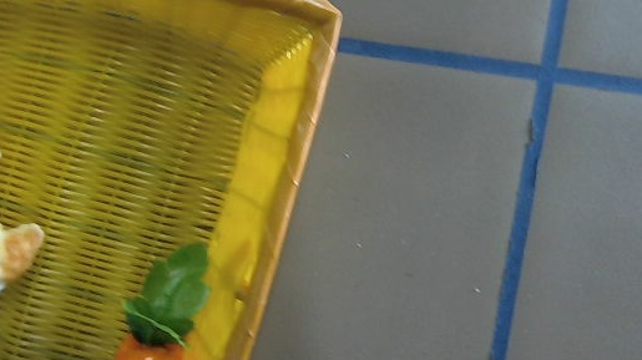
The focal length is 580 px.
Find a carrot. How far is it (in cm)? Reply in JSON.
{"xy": [150, 358], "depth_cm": 33.3}
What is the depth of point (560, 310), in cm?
36.0
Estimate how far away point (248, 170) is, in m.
0.348
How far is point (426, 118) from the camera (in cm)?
36.4
